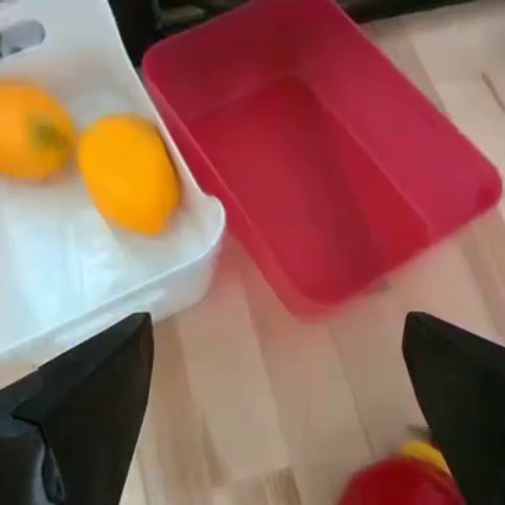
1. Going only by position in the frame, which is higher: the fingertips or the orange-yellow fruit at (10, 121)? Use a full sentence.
In the frame, the orange-yellow fruit at (10, 121) appears higher than the fingertips.
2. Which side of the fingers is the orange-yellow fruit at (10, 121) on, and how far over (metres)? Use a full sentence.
The TCP must translate sideways to align with the orange-yellow fruit at (10, 121), by 0.146 metres left.
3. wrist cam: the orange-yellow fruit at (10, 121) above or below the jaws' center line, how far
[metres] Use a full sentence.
The TCP, moving up or down in the tool frame to center on the orange-yellow fruit at (10, 121), needs to go 0.040 metres up.
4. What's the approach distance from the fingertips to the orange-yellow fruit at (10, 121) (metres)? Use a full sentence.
The remaining forward travel before the fingers are even with the orange-yellow fruit at (10, 121) is 0.184 metres.
